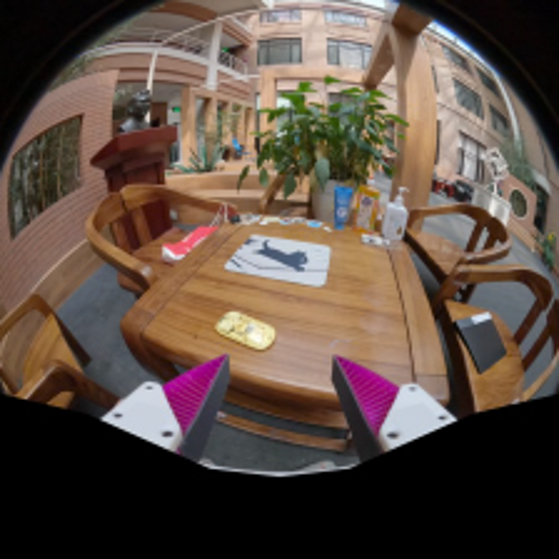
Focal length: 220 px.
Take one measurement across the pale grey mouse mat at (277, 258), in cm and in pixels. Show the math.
Actual size ≈ 25.9 cm
Edges: (237, 252), (328, 267)
Size in the image = √((328 - 237)² + (267 - 252)²) = 92 px
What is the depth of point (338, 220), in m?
0.758
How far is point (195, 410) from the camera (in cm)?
8.5
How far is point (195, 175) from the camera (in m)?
2.360
